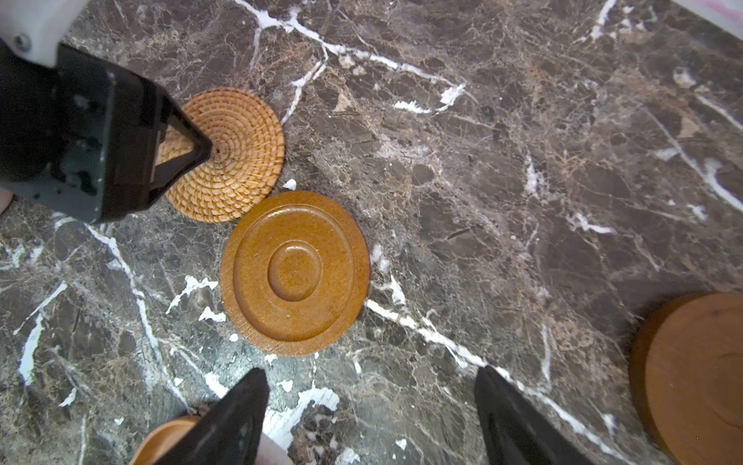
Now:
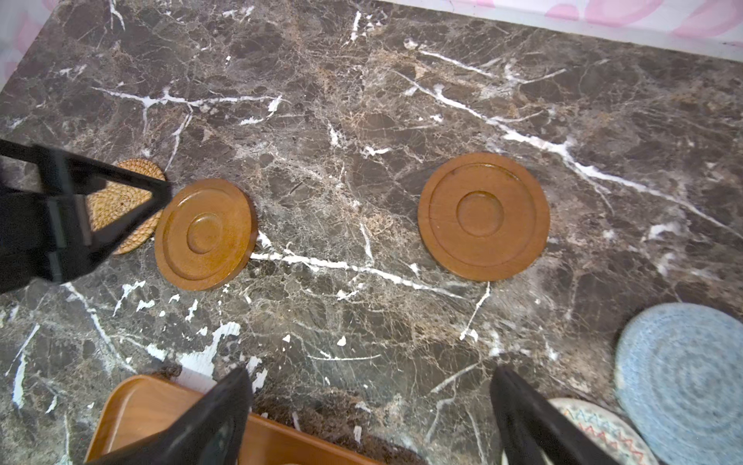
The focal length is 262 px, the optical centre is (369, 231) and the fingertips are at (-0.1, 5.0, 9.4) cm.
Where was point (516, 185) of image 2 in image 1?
out of view
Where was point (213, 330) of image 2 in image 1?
[300, 389]
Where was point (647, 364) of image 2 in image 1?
out of view
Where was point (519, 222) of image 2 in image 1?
out of view
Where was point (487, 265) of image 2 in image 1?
out of view
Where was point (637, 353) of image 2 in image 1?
out of view
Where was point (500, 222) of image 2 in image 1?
out of view
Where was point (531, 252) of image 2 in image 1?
out of view
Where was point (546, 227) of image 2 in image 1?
out of view
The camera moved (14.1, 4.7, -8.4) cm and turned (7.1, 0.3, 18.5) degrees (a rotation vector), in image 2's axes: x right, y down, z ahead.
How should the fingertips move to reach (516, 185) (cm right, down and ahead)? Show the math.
In image 1: out of view, so can't triangulate
Depth by eye ≈ 23.2 cm
Right of the camera ≈ 13.1 cm
Down from the camera ≈ -3.9 cm
From the fingertips = (right, down, depth) − fingertips = (13.1, -3.9, 23.2) − (-0.1, 5.0, 9.4) = (13.2, -8.9, 13.8) cm
Would closing now pinch that exact spot? no
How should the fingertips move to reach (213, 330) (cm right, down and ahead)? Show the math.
In image 1: (300, 389)
Lens distortion: small
Without the rotation = (300, 389) rotated by (-7.1, -0.3, -18.5) degrees = (356, 453)
Disparity in x = 356 − 213 = 143 px
Pixels from centre = 356 − 369 = -13 px
Depth = (focal length × move right − pixels from centre × move ahead) / disparity = (262 × 14.1 − (-13) × (-8.4)) / 143 = (3694.2 − 109.2) / 143 = 3585 / 143 = 25.1 cm
Right of the camera ≈ -15.0 cm
Down from the camera ≈ 8.8 cm
From the fingertips = (right, down, depth) − fingertips = (-15.0, 8.8, 25.1) − (-0.1, 5.0, 9.4) = (-14.9, 3.8, 15.7) cm
Would closing now pinch that exact spot? no
